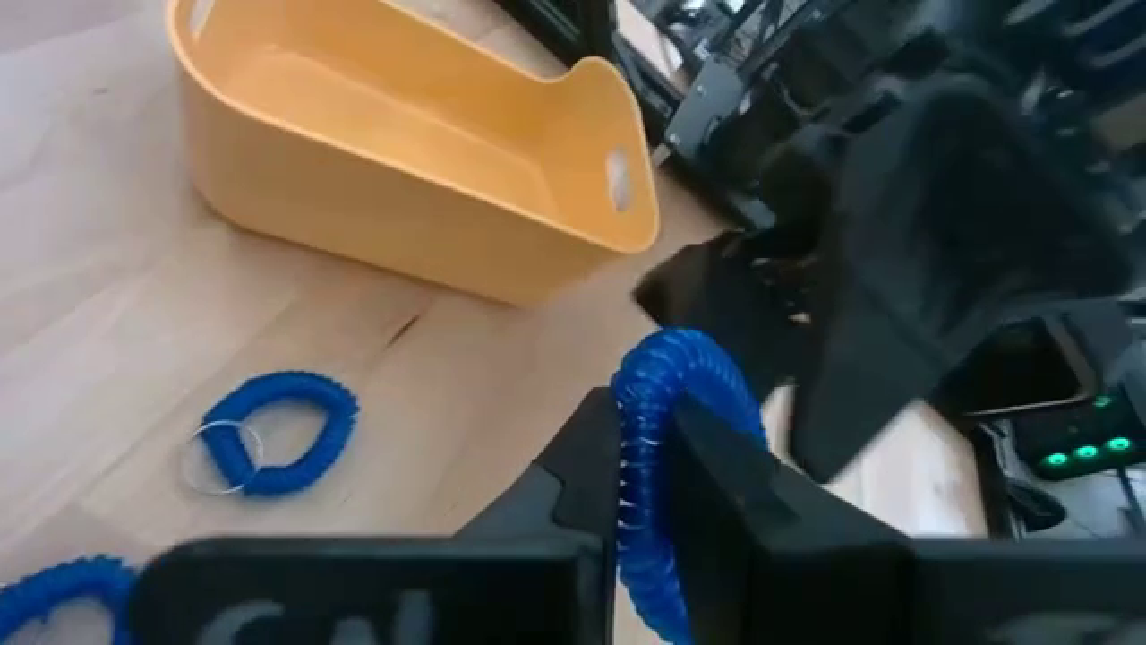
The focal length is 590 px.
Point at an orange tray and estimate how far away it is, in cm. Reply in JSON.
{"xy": [478, 151], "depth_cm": 36.0}
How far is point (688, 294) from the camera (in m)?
0.18
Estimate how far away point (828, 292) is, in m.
0.12
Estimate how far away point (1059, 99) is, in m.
0.12
